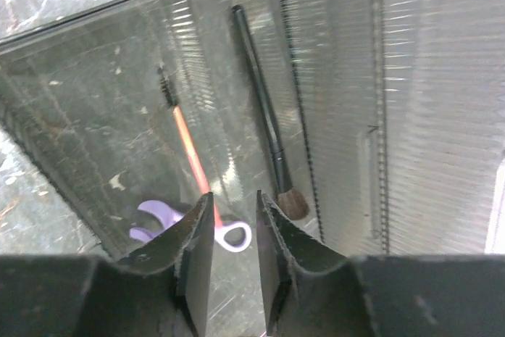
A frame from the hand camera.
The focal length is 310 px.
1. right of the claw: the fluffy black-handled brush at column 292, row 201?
yes
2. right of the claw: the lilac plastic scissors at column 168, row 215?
no
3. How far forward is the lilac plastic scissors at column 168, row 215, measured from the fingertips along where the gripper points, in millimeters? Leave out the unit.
22
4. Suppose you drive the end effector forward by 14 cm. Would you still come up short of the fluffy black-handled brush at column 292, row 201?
no
